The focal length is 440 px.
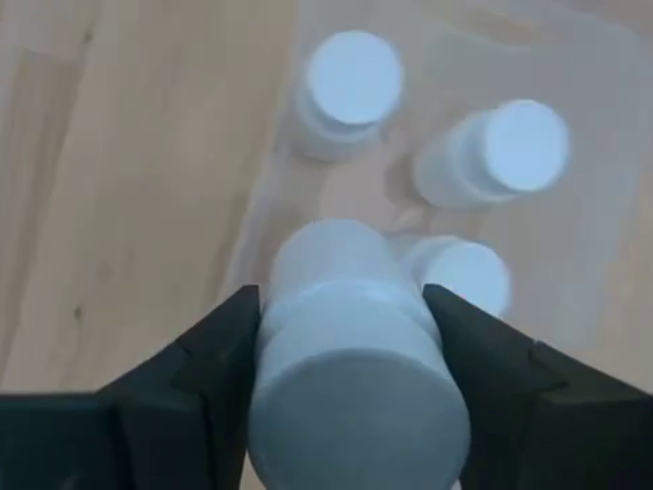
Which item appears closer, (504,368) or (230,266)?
(504,368)

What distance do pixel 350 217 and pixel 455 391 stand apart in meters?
0.183

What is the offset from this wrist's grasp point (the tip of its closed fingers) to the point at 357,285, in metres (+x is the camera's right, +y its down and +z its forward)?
(0.005, -0.010, -0.021)

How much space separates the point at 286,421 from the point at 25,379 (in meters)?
0.229

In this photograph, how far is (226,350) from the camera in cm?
7.2

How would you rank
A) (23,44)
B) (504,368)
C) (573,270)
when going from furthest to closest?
(573,270) > (23,44) > (504,368)

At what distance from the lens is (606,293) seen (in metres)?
0.274

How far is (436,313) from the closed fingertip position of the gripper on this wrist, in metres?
0.027

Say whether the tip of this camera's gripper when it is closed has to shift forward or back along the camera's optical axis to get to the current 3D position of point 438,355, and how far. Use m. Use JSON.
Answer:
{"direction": "back", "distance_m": 0.033}

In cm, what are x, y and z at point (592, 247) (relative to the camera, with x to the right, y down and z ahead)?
(15.6, 0.1, 27.2)

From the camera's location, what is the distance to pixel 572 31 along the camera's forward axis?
0.266 m

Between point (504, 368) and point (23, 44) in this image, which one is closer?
point (504, 368)

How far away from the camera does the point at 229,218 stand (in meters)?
0.242

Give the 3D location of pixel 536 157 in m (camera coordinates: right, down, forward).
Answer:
(0.084, -0.035, 0.183)

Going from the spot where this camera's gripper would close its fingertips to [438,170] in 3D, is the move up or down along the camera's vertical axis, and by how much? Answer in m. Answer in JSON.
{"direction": "up", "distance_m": 0.053}

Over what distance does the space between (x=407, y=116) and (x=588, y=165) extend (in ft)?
0.367

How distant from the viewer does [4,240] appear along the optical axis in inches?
8.87

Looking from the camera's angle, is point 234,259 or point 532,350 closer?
point 532,350

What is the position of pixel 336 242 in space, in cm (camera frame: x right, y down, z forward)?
(0.2, -0.1, 11.4)

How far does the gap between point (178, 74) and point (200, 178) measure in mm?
59

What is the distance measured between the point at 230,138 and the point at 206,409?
201 millimetres

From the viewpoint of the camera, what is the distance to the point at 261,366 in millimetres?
76

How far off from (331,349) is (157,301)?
0.193m

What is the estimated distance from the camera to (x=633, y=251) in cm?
27.5

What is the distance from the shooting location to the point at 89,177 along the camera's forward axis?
23.0 cm

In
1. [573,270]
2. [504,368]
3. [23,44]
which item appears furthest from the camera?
[573,270]

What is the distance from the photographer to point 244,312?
0.296 ft
